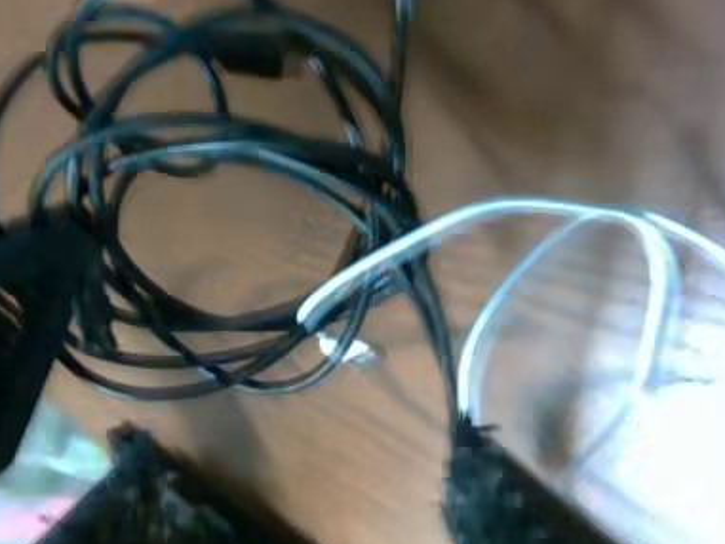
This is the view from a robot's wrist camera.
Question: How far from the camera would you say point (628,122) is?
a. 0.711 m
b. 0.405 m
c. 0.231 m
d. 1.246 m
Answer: c. 0.231 m

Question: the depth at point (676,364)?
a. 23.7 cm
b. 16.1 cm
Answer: a. 23.7 cm

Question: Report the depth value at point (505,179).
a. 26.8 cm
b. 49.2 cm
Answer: a. 26.8 cm

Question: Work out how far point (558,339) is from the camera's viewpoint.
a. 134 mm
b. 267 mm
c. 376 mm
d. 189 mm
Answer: b. 267 mm

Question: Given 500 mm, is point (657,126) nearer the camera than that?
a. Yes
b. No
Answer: a. Yes

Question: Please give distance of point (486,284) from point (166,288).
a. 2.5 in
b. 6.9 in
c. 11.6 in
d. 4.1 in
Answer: c. 11.6 in

